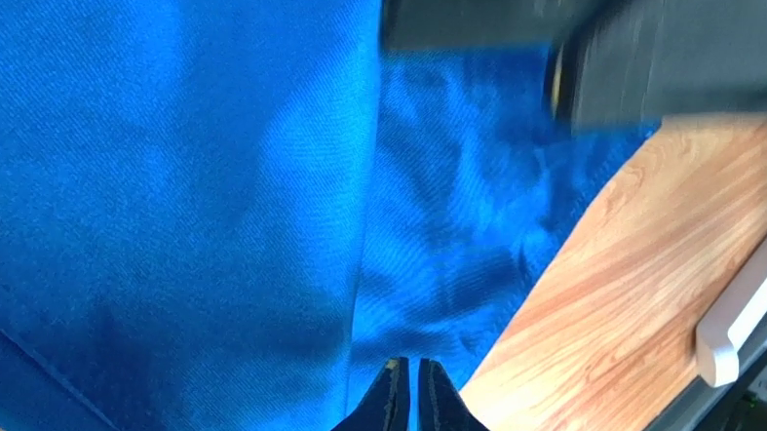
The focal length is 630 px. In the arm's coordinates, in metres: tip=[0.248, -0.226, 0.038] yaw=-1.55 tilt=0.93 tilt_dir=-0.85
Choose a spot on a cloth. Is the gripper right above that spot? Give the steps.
Cloth: at (149, 210)
Spot straight below the gripper: (349, 349)
Offset right in the picture ≈ -0.046 m
Offset up in the picture ≈ 0.043 m
Picture right, in the arm's axes = (cos(yaw), sin(yaw)) = (cos(-1.55), sin(-1.55)) = (0.021, -1.000)
Picture up, in the arm's axes = (-sin(yaw), cos(yaw)) = (1.000, 0.021)
Move = offset right × picture right + offset up × picture up = -0.046 × (0.021, -1.000) + 0.043 × (1.000, 0.021) = (0.042, 0.047) m
New position = tip + move = (0.248, -0.226) + (0.042, 0.047) = (0.290, -0.179) m
Length of the move = √(0.042² + 0.047²) = 0.063 m
Lined up (within 0.02 m)? 0.063 ≥ 0.02, so no
